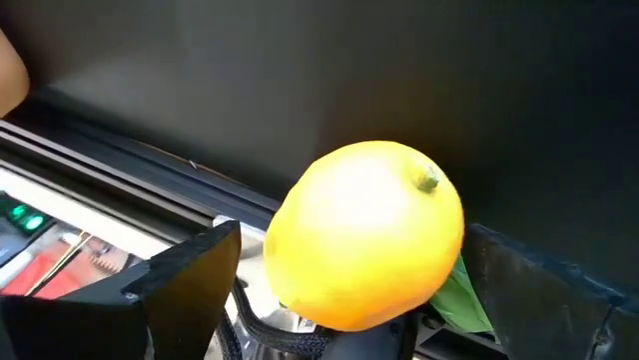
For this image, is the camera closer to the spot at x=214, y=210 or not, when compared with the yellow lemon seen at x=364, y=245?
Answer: No.
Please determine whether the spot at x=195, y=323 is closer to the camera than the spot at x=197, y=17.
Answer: Yes.
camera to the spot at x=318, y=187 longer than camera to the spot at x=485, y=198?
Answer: No.
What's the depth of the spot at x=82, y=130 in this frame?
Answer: Approximately 18.5 centimeters.
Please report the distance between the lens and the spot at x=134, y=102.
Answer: The camera is 15.4 centimeters from the spot at x=134, y=102.
